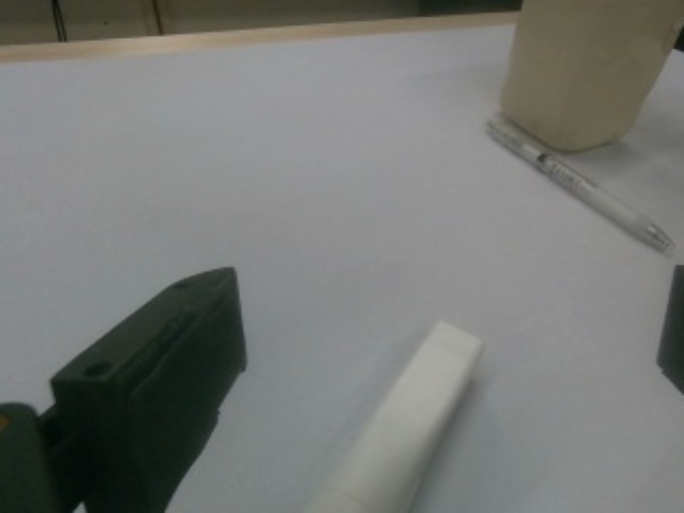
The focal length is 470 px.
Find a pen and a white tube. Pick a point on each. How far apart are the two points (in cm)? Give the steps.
Pen: pixel (552, 167), depth ≈ 29.1 cm
White tube: pixel (372, 484), depth ≈ 12.1 cm
Difference across the image ≈ 15.3 cm
Depth difference = 29.1 − 12.1 = 17.0 cm
Total distance = √(difference across the image² + depth difference²) = √(15.3² + 17.0²) = 22.9 cm
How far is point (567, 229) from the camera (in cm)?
25.7
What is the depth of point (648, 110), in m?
0.41
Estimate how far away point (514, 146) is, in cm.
31.2
